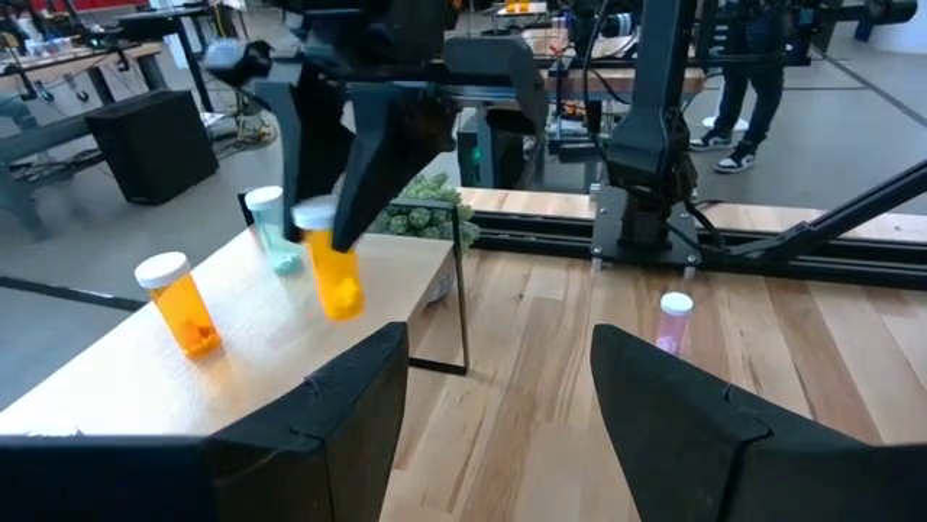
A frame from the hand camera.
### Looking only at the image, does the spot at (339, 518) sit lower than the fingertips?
yes

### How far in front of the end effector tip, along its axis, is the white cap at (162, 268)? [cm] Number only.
14.8

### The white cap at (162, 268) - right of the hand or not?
no

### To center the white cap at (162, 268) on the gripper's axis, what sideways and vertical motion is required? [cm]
18.2 left / 3.6 down

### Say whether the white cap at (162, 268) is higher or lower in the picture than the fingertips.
higher

